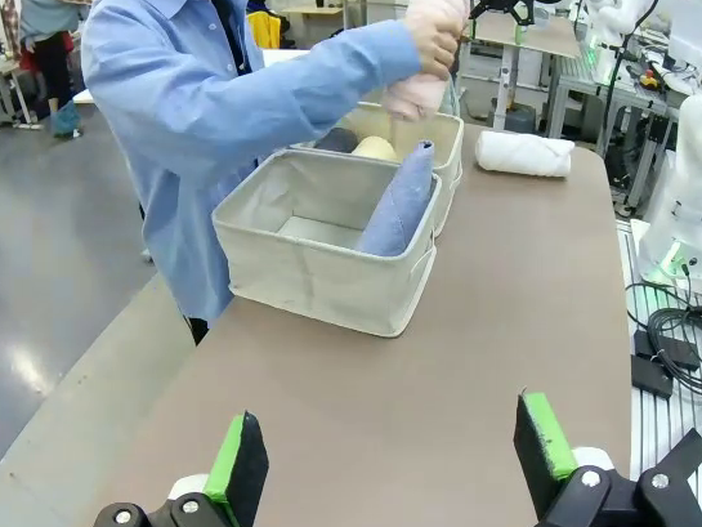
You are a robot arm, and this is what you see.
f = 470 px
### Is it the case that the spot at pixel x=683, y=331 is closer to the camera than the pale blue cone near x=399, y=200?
Nope

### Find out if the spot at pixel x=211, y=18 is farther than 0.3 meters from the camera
Yep

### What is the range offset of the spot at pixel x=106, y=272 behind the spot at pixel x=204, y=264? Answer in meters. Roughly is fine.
About 1.3 meters further away.

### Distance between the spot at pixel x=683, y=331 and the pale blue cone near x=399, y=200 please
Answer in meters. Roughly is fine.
Somewhere around 0.7 meters.

